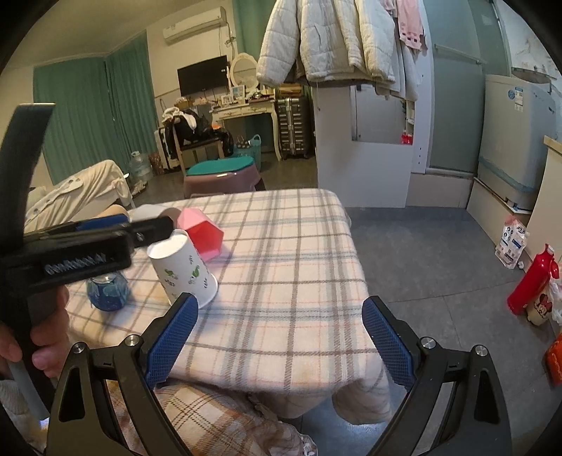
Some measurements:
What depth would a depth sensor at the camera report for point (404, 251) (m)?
0.99 metres
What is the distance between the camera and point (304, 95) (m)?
2.00 metres
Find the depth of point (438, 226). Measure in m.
1.12 metres
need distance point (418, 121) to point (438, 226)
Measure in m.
0.67 metres
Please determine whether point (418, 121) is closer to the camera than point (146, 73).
yep
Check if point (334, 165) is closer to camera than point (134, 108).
yep
